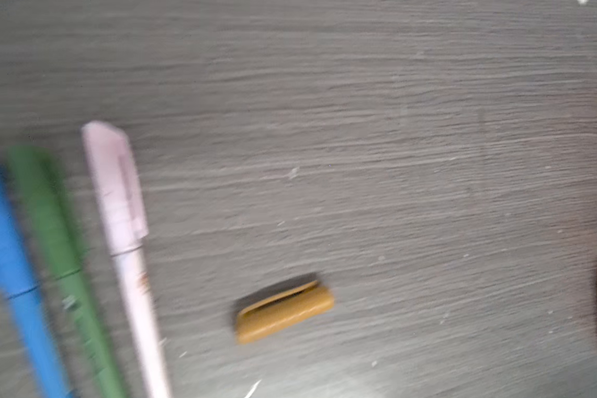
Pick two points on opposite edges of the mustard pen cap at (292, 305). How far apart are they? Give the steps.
Physical span ≈ 5.7 cm
Edge pixels: (234, 330), (329, 290)
Apparent span = √((329 − 234)² + (330 − 290)²) = 103 px
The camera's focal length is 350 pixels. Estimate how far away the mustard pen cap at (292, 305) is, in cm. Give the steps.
Depth = focal length × physical span / apparent span = 350 × 5.7 / 103 = 19.4 cm
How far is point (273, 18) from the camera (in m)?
0.20
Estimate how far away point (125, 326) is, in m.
0.18
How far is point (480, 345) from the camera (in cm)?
24.9
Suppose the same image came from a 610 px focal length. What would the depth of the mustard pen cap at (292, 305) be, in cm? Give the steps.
Depth = focal length × physical span / apparent span = 610 × 5.7 / 103 = 33.8 cm
